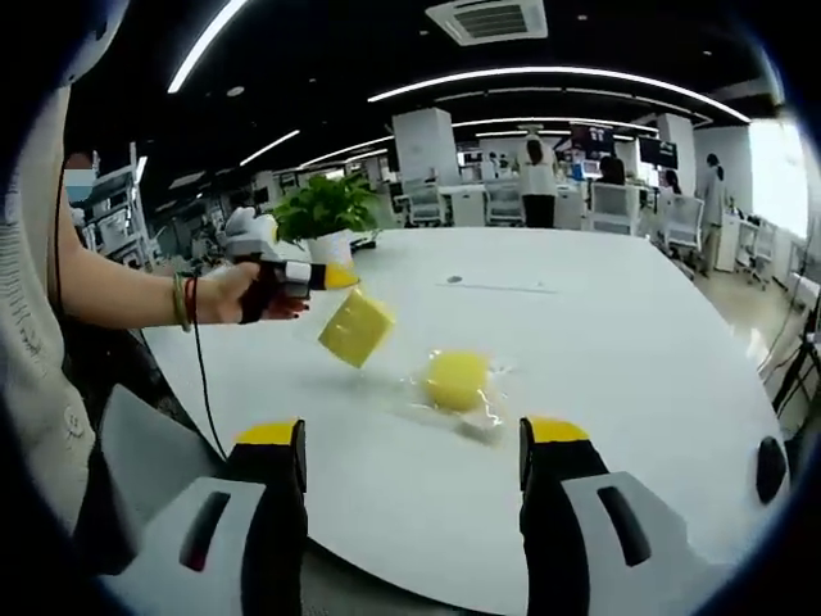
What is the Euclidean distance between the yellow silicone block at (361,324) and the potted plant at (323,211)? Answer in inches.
My estimate is 21.4 inches.
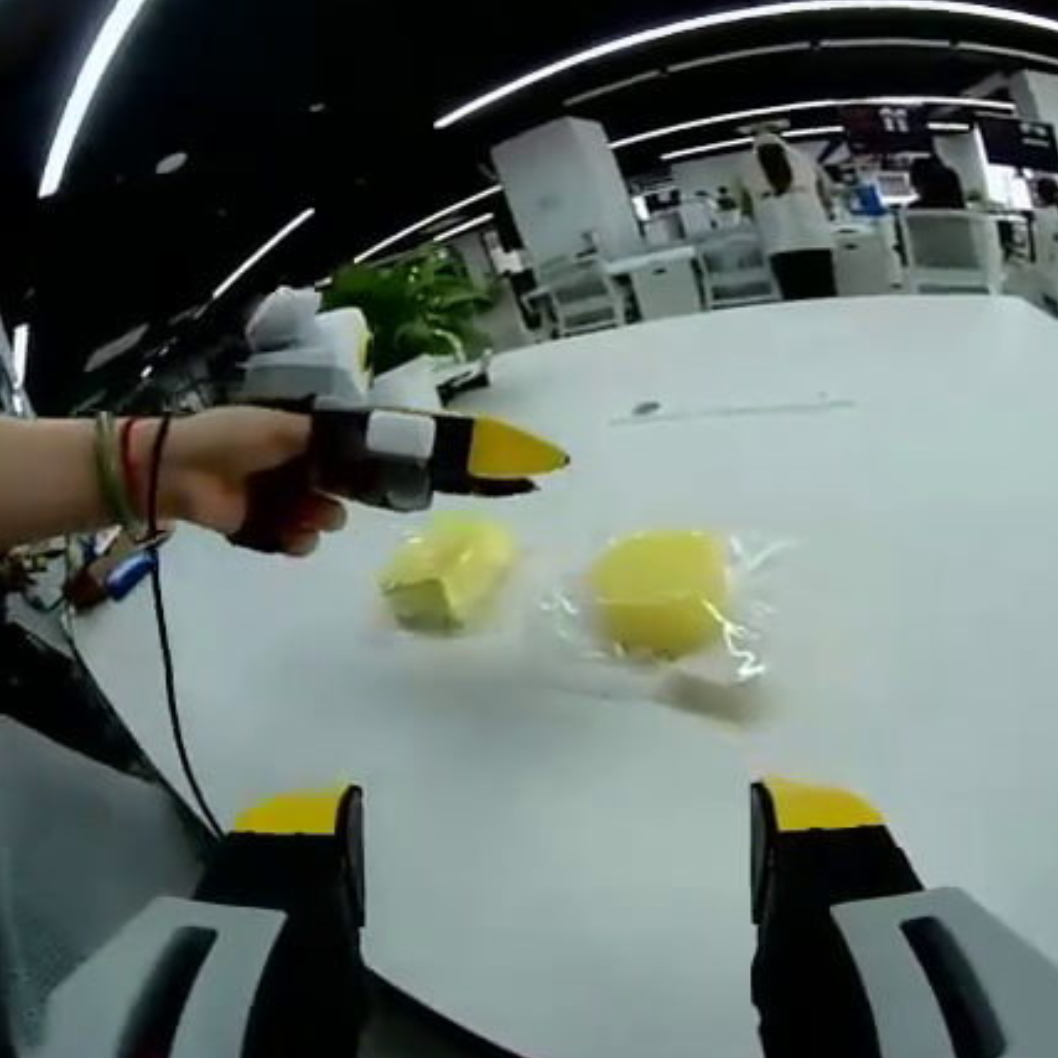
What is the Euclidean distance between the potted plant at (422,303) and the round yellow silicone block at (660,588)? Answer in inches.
My estimate is 27.6 inches.
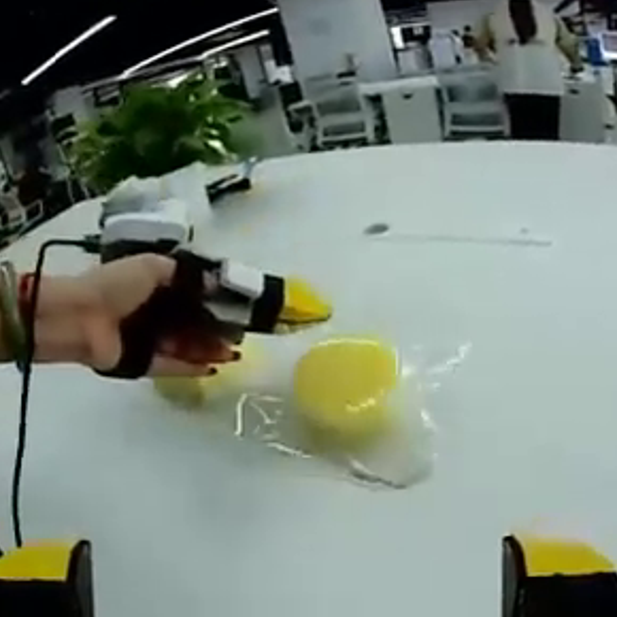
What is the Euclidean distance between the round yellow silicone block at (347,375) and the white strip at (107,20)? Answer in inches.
My estimate is 239.5 inches.
